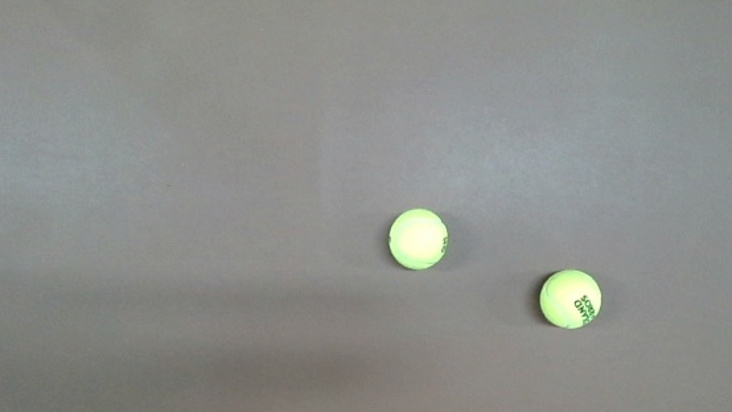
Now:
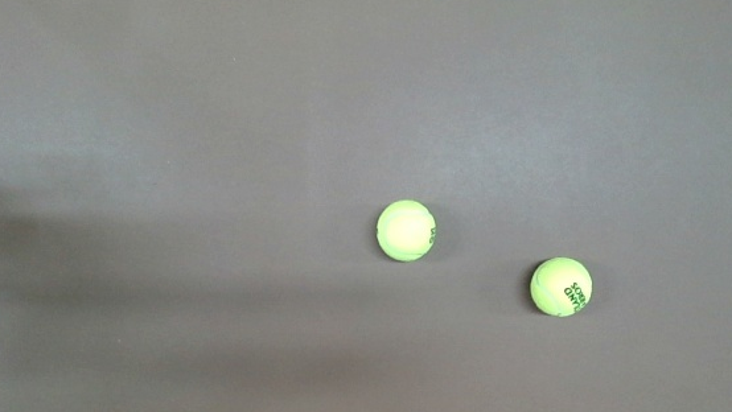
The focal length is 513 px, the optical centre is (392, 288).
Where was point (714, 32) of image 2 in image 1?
[726, 52]
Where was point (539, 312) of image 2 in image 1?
[548, 323]
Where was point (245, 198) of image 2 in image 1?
[258, 202]
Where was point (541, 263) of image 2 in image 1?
[550, 275]
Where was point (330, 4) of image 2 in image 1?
[349, 13]
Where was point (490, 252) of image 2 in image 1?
[501, 263]
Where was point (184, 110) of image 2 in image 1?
[200, 113]
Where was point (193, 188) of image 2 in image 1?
[206, 190]
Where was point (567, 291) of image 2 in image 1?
[577, 303]
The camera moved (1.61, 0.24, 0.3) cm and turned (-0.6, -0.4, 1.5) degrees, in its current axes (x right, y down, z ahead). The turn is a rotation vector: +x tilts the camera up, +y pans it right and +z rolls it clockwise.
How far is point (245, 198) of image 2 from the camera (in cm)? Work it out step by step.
Same point in image 1: (258, 202)
Lens distortion: small
Corrected for the turn = (258, 202) rotated by (0.6, 0.4, -1.5) degrees = (259, 200)
Disparity in x = 259 - 245 = 14 px
Pixels from centre = 259 - 392 = -133 px
Depth = (focal length * move right - pixels from centre * move ahead) / disparity = (513 * 1.61 - (-133) * 0.3) / 14 = (825.93 - (-39.9)) / 14 = 865.83 / 14 = 61.8 cm
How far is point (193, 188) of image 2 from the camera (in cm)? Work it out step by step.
Same point in image 1: (206, 190)
Lens distortion: small
Corrected for the turn = (206, 190) rotated by (0.6, 0.4, -1.5) degrees = (207, 190)
Disparity in x = 207 - 193 = 14 px
Pixels from centre = 207 - 392 = -185 px
Depth = (focal length * move right - pixels from centre * move ahead) / disparity = (513 * 1.61 - (-185) * 0.3) / 14 = (825.93 - (-55.5)) / 14 = 881.43 / 14 = 63.0 cm
